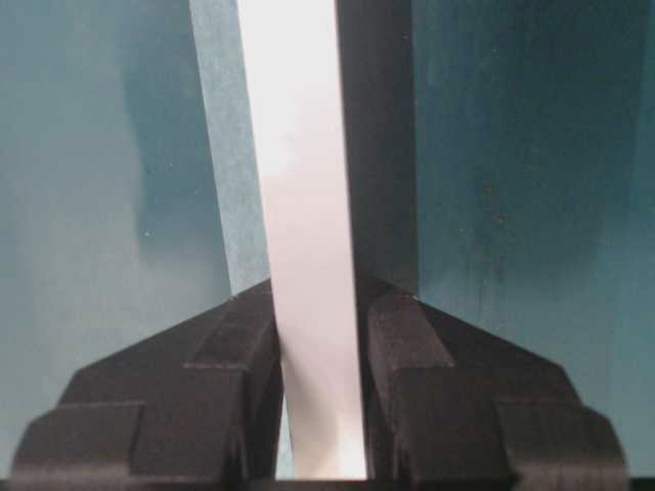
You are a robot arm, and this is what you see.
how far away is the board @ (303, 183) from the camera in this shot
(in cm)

Close to 11.1 cm.

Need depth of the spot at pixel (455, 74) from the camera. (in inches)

Its depth is about 5.9 in.

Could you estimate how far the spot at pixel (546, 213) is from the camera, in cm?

Roughly 16.2 cm.

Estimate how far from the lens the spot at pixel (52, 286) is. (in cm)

17.4 cm.

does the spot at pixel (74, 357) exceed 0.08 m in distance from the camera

yep

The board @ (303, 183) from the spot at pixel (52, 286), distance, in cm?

About 9.4 cm.

